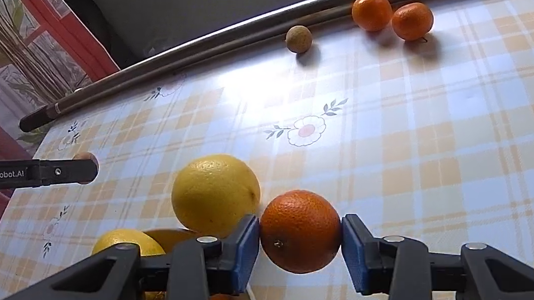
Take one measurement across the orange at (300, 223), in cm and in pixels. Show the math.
Real span ~ 3.1 cm
Edge pixels: (300, 190), (300, 273)
Span in pixels = 273 - 190 = 83 px
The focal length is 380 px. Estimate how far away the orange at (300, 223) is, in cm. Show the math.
Distance = focal length * real span / span in pixels = 380 * 3.1 / 83 = 14.2 cm
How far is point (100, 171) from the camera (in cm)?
39.0
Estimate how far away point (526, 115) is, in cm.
21.1
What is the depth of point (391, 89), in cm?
28.1
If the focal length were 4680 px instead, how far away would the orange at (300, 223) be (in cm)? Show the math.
Distance = focal length * real span / span in pixels = 4680 * 3.1 / 83 = 174.8 cm
